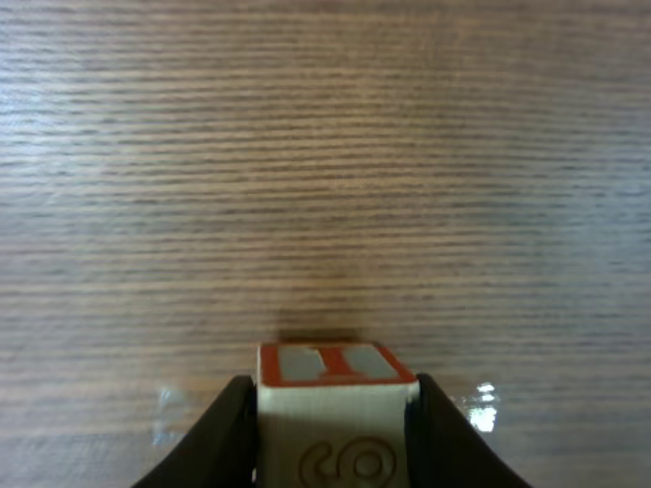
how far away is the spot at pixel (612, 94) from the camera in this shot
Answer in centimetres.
10.4 centimetres
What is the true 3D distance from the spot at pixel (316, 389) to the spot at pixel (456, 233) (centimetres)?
5.5 centimetres
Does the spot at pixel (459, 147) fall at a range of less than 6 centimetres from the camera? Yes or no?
No
